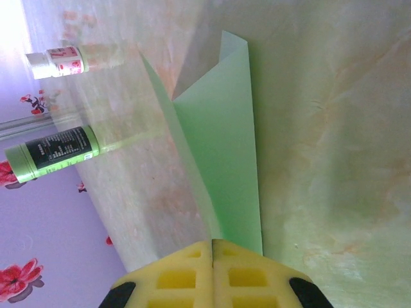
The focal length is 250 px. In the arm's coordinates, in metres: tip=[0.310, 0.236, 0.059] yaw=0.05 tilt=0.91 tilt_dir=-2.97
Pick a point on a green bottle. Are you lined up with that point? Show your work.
Green bottle: at (54, 154)
Where the gripper would land, going straight down: (288, 199)
Gap right in the picture ~ -0.309 m
Gap up in the picture ~ -0.083 m (as if seen from straight overhead; perspective puts the point's pixel above the landing spot)
Picture right, in the arm's axes = (cos(yaw), sin(yaw)) = (cos(0.05), sin(0.05)) = (0.999, 0.050)
Picture up, in the arm's axes = (-sin(yaw), cos(yaw)) = (-0.050, 0.999)
Move = gap right * picture right + gap up * picture up = -0.309 * (0.999, 0.050) + (-0.083) * (-0.050, 0.999) = (-0.305, -0.098) m
Target = tip + move = (0.310, 0.236) + (-0.305, -0.098) = (0.005, 0.138) m
Length of the move = sqrt((-0.305)**2 + (-0.098)**2) = 0.320 m
Lined up (within 0.02 m)? 0.320 >= 0.02, so no
